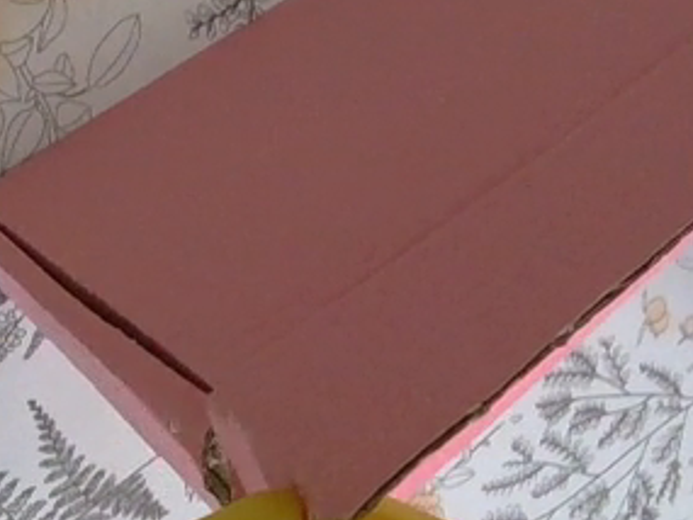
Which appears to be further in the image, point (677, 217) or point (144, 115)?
point (144, 115)

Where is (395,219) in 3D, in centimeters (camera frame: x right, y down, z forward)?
(0.6, -0.5, 12.1)

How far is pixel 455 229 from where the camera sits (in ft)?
0.371

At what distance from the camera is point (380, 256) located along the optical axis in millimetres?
115

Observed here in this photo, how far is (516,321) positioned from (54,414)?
0.530 feet

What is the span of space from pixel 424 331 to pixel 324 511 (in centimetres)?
2.3

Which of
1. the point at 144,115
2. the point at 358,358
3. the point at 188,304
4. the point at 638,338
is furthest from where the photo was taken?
the point at 638,338

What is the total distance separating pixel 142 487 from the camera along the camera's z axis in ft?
0.804

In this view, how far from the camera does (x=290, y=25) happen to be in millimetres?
218

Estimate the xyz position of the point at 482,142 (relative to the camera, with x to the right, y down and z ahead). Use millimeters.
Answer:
(18, -16, 128)

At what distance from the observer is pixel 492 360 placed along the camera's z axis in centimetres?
9.5

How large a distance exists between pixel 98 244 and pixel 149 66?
8.7 centimetres

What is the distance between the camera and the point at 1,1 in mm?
205

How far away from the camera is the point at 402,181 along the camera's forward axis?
12.8cm

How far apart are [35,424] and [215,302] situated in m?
0.125

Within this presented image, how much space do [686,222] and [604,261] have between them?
1.0 cm

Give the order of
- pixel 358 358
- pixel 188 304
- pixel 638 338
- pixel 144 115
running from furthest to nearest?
pixel 638 338, pixel 144 115, pixel 188 304, pixel 358 358

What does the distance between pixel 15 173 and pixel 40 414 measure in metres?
0.060

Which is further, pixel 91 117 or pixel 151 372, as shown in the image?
pixel 91 117

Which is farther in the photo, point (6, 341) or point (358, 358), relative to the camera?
point (6, 341)

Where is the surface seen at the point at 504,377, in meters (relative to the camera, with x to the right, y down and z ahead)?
(0.015, 0.011, 0.093)

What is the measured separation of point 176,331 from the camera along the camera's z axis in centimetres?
12.0

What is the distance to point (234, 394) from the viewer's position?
4.11 inches
